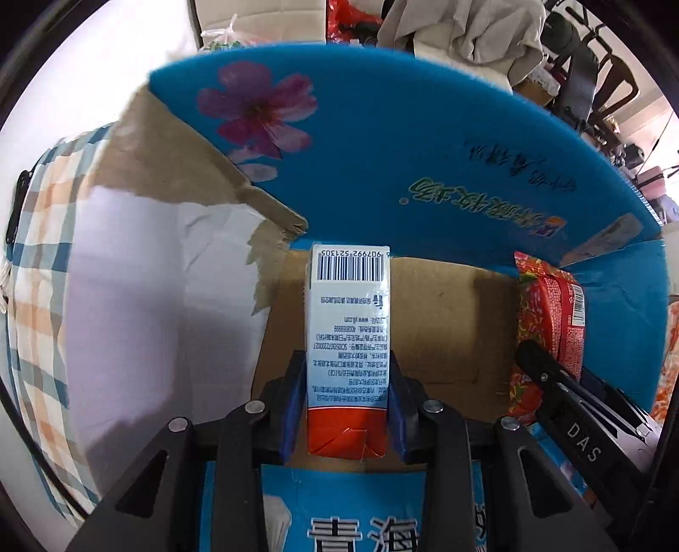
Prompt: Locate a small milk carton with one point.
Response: [348, 335]

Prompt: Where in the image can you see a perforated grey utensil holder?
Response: No perforated grey utensil holder in view.

